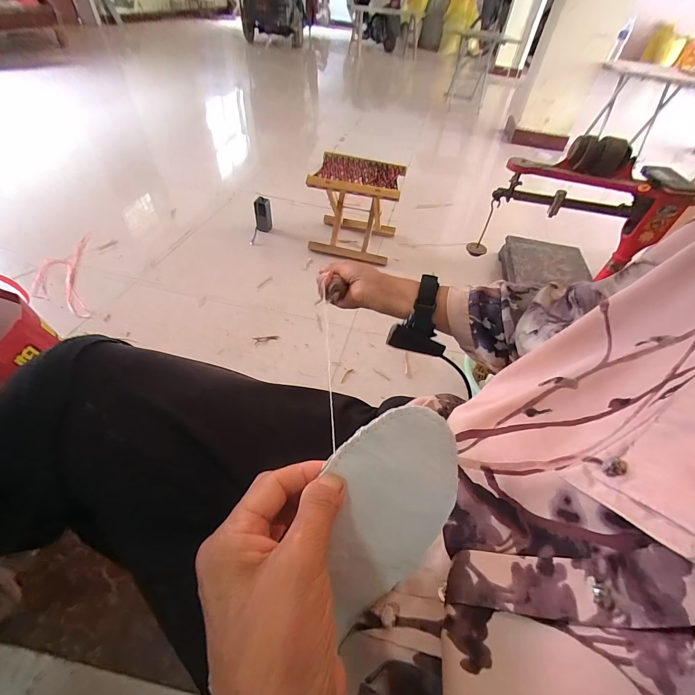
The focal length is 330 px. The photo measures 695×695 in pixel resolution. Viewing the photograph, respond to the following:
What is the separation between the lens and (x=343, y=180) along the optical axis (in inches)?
46.39

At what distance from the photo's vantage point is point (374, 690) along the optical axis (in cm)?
17.4

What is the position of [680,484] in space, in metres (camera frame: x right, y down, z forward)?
(0.136, 0.056, 0.129)

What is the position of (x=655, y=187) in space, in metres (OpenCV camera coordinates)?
(0.684, -0.353, 0.715)

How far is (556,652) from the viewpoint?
0.142 m

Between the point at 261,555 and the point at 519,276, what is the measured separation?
1292mm

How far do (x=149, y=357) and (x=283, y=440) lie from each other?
0.131 m

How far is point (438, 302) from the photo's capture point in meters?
0.413

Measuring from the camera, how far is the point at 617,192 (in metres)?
0.767

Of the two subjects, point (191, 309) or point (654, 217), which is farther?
point (191, 309)

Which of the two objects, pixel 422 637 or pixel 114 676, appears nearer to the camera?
pixel 422 637

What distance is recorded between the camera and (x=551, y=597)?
154mm

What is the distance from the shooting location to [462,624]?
0.158 metres

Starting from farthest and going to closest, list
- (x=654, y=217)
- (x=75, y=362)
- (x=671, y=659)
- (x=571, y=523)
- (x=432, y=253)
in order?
1. (x=432, y=253)
2. (x=654, y=217)
3. (x=75, y=362)
4. (x=571, y=523)
5. (x=671, y=659)

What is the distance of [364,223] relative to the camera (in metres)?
1.442

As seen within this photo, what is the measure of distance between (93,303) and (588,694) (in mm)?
1329

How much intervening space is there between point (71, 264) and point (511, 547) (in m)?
1.498

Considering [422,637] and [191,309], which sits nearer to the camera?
[422,637]

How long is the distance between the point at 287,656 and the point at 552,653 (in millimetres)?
121

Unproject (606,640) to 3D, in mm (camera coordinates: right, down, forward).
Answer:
(111, 126, 135)

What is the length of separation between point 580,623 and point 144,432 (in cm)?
28.0

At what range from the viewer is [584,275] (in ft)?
4.110

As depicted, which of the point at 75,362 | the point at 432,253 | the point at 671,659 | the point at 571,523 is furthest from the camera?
the point at 432,253
